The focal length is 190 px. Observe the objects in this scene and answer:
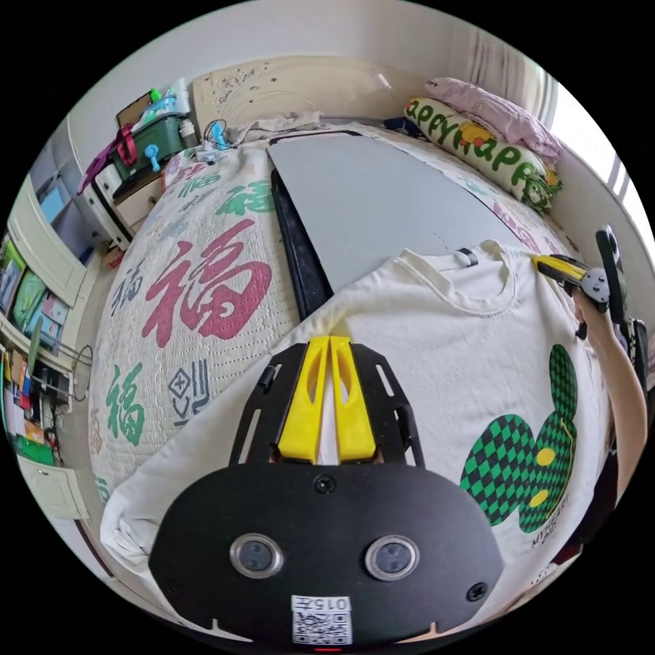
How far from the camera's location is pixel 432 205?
37.7 centimetres

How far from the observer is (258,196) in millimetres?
414

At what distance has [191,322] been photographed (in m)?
0.266

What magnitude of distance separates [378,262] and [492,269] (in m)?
0.240

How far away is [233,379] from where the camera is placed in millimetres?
231

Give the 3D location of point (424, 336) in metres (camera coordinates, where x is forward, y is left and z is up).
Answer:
(0.227, -0.121, -0.003)

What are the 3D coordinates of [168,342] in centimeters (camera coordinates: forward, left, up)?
(25.2, 26.7, -1.5)

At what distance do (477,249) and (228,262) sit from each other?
49.1cm

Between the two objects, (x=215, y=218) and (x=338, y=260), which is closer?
(x=338, y=260)

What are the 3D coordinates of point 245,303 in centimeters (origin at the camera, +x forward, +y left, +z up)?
(27.8, 12.9, 4.6)

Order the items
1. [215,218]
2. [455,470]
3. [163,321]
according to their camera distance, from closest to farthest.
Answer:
[455,470] < [163,321] < [215,218]

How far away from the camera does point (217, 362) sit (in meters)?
0.239

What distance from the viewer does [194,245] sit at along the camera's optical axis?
1.131ft

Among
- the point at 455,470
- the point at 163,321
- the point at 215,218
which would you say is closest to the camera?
the point at 455,470

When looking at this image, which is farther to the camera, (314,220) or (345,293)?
(314,220)

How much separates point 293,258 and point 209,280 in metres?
0.160

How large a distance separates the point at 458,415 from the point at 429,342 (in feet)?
0.323

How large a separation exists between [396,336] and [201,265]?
374mm

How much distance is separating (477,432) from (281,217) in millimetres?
498

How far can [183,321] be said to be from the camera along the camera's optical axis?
26.8 centimetres

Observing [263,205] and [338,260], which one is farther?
[263,205]

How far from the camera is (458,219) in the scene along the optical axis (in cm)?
35.7

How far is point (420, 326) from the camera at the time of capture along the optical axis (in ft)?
0.762
